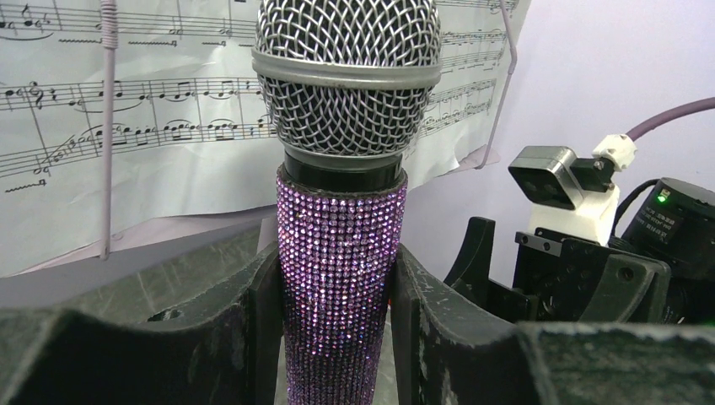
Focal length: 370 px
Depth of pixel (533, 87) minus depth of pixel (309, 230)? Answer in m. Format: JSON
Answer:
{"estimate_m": 0.492}
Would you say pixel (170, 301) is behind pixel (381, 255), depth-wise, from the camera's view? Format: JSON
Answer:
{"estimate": true}
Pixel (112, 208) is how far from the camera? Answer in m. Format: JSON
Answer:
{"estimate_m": 0.151}
